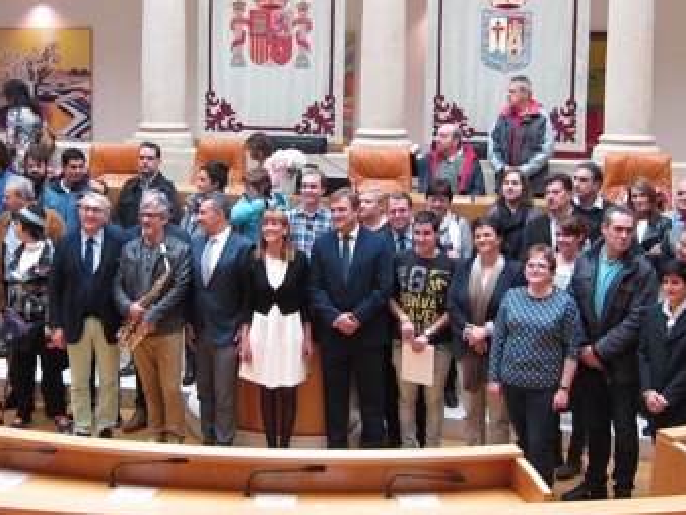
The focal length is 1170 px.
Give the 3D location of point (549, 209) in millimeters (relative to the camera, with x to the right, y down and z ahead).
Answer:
(1396, -328, 7985)

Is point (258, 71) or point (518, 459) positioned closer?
point (518, 459)

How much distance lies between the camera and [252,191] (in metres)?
8.06

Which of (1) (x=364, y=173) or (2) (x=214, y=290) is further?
(1) (x=364, y=173)

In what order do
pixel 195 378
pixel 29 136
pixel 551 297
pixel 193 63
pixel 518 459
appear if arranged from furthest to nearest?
1. pixel 193 63
2. pixel 29 136
3. pixel 195 378
4. pixel 551 297
5. pixel 518 459

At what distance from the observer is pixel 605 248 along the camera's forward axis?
648 centimetres

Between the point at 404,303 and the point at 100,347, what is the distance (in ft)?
6.46

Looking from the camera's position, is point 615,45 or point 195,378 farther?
point 615,45

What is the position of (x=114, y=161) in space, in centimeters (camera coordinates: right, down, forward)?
(-225, -95, 1140)

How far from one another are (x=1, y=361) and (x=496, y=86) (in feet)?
19.0

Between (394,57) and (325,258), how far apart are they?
582cm

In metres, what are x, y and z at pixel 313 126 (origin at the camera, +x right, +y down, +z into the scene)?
(-0.32, -1.43, 12.69)

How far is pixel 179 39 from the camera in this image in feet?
42.5

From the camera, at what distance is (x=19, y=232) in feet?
25.2

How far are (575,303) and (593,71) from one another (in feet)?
32.3

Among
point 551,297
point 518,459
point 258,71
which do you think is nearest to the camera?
point 518,459

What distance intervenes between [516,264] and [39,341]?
3.20m

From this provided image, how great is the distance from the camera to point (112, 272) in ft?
23.9

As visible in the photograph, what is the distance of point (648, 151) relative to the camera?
38.2ft

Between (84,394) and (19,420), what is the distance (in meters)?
0.75

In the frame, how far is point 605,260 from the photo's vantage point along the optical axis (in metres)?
6.46

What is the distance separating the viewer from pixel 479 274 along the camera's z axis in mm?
6784

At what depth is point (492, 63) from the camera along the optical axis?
12.0 m
